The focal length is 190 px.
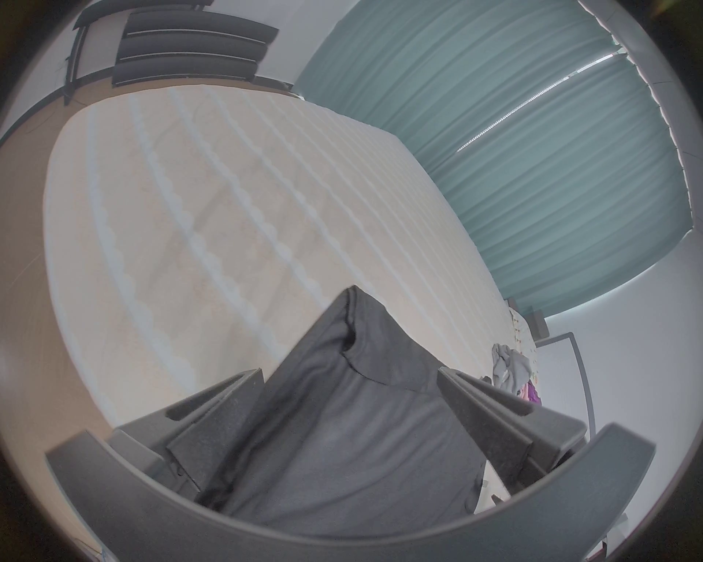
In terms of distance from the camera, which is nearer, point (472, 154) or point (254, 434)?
point (254, 434)

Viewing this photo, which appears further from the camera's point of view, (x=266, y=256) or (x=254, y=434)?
(x=266, y=256)

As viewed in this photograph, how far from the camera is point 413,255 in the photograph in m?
0.417

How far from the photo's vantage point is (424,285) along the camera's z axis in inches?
15.56

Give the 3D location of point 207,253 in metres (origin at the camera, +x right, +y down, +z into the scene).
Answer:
(-0.139, -0.028, 0.157)

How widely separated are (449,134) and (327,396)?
5.562 ft

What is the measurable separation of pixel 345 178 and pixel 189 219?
306 mm

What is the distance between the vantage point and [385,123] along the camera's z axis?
125.8 cm

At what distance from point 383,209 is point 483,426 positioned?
0.428 metres

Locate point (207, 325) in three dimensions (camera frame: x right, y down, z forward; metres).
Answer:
(-0.123, 0.037, 0.138)

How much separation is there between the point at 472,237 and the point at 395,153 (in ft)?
3.406

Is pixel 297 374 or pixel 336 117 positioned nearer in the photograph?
pixel 297 374

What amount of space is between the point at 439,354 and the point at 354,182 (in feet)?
1.311

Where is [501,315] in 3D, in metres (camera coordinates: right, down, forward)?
(0.873, 0.196, 0.906)

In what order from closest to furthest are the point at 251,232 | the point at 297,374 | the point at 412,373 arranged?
the point at 297,374 < the point at 251,232 < the point at 412,373

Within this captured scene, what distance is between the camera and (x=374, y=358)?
0.760 feet

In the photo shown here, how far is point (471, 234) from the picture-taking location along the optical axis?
138.3cm

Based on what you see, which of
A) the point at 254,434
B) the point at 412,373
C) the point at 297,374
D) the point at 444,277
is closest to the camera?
the point at 254,434

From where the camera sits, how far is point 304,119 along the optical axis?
1.260 ft

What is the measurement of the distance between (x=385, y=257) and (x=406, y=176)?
0.532 metres

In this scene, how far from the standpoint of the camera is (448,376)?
0.081 m

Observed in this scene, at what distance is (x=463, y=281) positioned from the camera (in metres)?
0.599

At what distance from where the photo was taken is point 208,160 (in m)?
0.185
